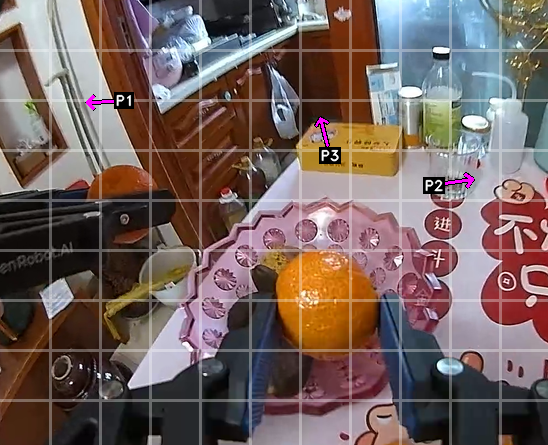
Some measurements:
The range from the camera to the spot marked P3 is 2290 mm.
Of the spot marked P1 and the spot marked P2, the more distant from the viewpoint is the spot marked P1.
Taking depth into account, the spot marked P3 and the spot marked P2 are 1942 mm apart.
